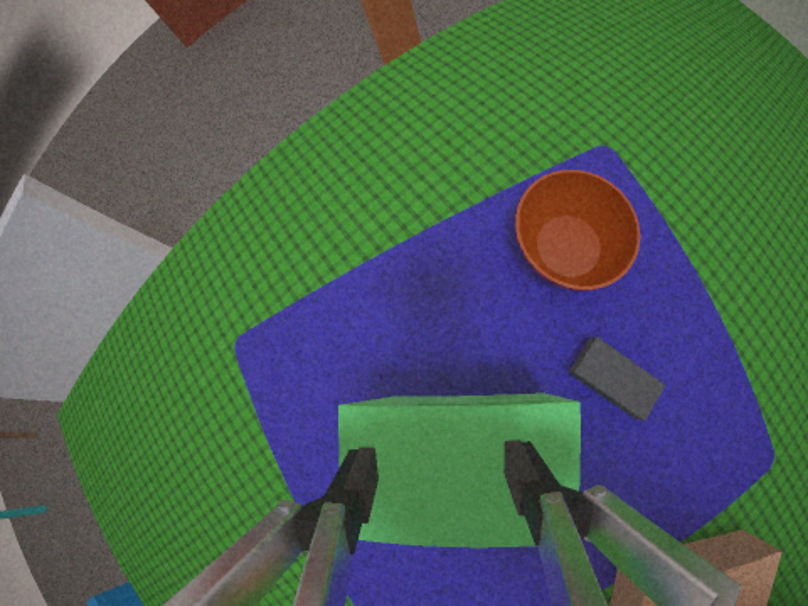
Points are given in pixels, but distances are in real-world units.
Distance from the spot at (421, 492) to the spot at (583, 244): 23 cm
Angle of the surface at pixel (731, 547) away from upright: 0°
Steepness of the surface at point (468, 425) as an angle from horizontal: 0°
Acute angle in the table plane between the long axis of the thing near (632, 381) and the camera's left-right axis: 37°
